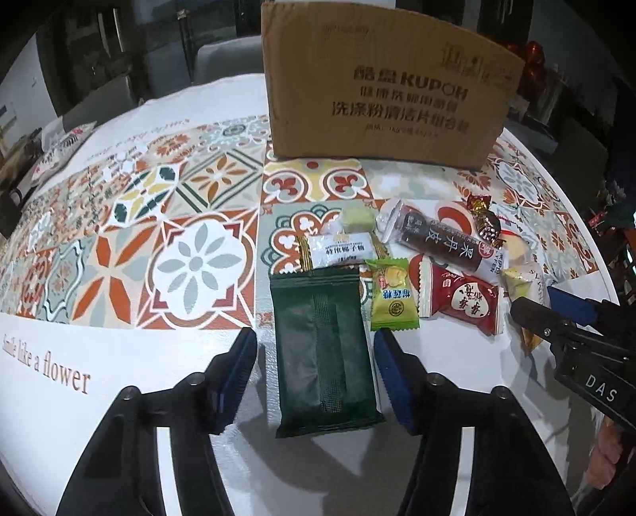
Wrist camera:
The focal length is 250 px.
[request] Express the location of the dark green packet relative to the camera as a 3D vector in m, with the axes being x right, y down, z forward.
[reply] [0.005, 0.053, 0.112]
